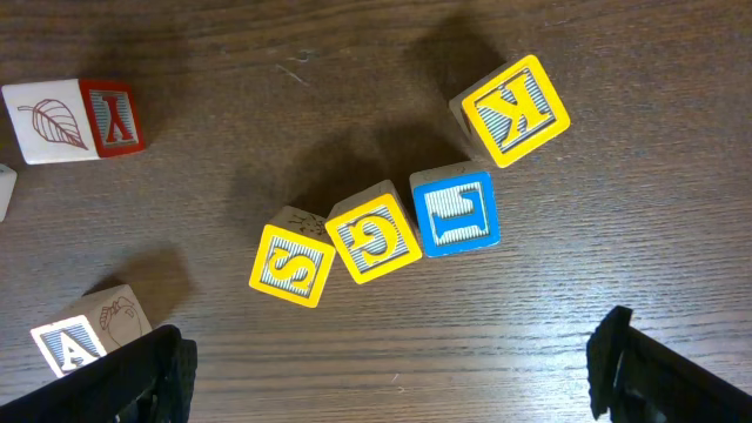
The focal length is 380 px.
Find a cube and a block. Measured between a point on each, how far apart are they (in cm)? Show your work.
Cube: at (102, 322), depth ≈ 17.5 cm
Block: at (510, 113), depth ≈ 13.8 cm
Gap across the image ≈ 19.6 cm
Depth gap = 17.5 - 13.8 = 3.7 cm
Straight-line distance = sqrt(gap across the image^2 + depth gap^2) = sqrt(19.6^2 + 3.7^2) = 19.9 cm
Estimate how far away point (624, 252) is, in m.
0.182
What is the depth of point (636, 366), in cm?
7.6
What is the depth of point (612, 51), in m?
0.159
